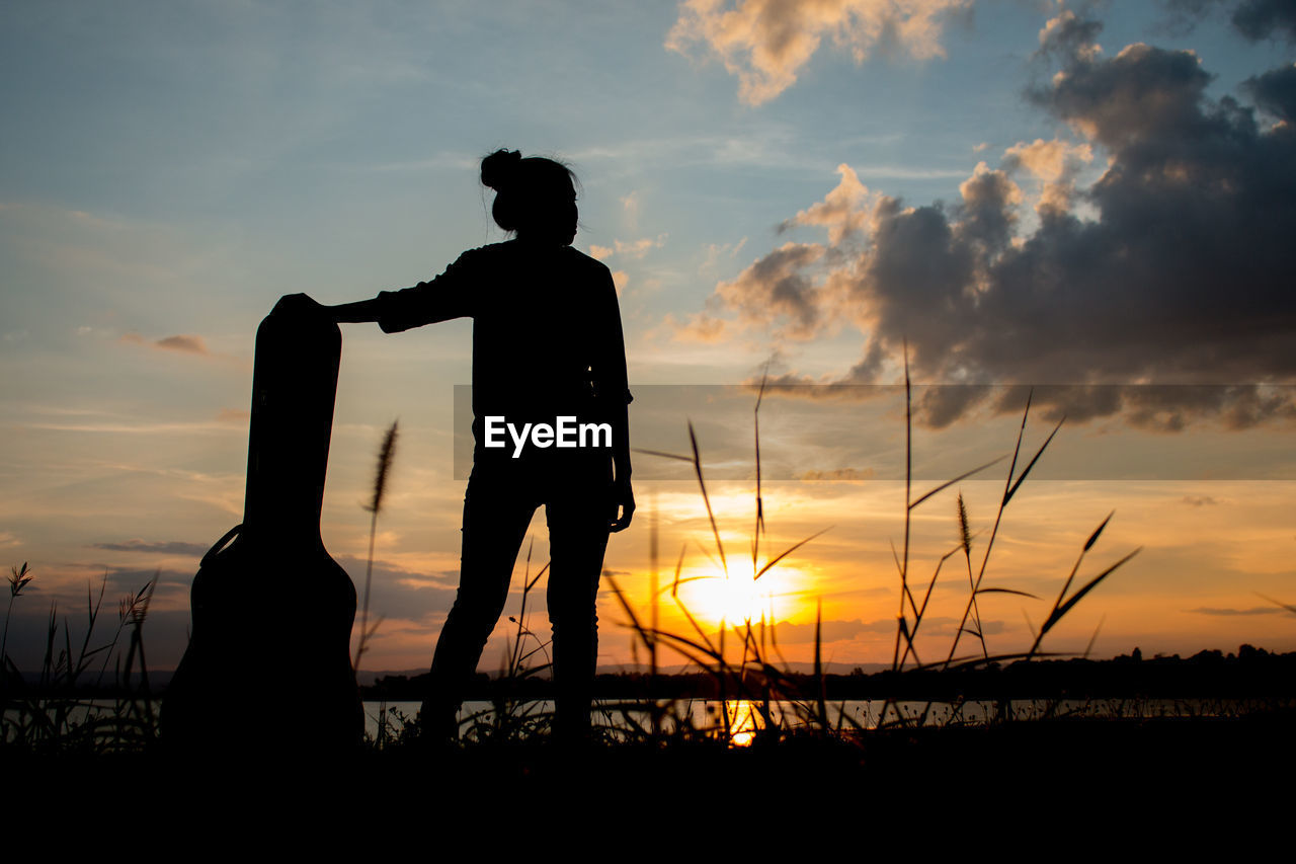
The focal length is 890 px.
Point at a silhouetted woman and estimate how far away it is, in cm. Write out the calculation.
Location: (532, 384)
Edges: (527, 161), (558, 732)
Size in pixels = sqrt((558 - 527)^2 + (732 - 161)^2) = 572 px
True size ≈ 161.4 cm
Depth = focal length * true size / size in pixels = 890 * 161.4 / 572 = 251.1 cm
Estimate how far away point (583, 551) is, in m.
2.493
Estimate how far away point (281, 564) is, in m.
1.809
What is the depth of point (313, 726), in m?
1.739
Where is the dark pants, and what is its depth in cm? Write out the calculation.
Location: (493, 573)
Edges: (452, 734), (558, 465)
Size in pixels = sqrt((558 - 452)^2 + (734 - 465)^2) = 289 px
True size ≈ 79.9 cm
Depth = focal length * true size / size in pixels = 890 * 79.9 / 289 = 246.1 cm
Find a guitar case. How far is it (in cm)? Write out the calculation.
Location: (273, 575)
Edges: (258, 754), (301, 295)
Size in pixels = sqrt((301 - 258)^2 + (754 - 295)^2) = 461 px
True size ≈ 92.9 cm
Depth = focal length * true size / size in pixels = 890 * 92.9 / 461 = 179.4 cm
